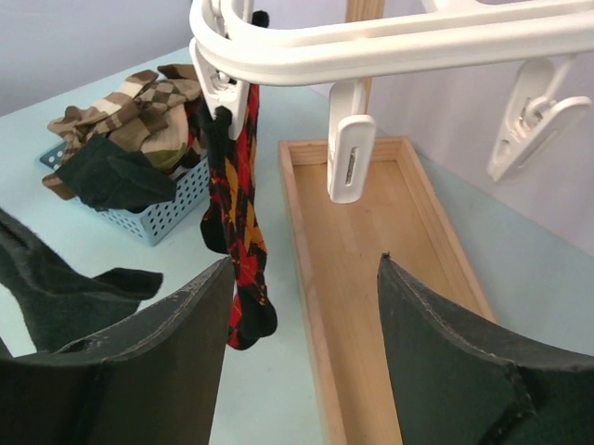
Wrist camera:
the clip at column 349, row 154 range from camera: 0.160 m
distance between the spot at pixel column 121, row 21 and the clip at column 349, row 154: 0.950 m
the spot at pixel column 76, row 177 camera range: 0.515 m
real distance the spot at pixel column 534, row 357 to the spot at pixel column 533, row 278: 0.637 m
farther item, the spot at pixel column 53, row 19 vs the spot at pixel column 533, row 278: the spot at pixel column 53, row 19
the spot at pixel column 453, row 245 range from camera: 0.574 m
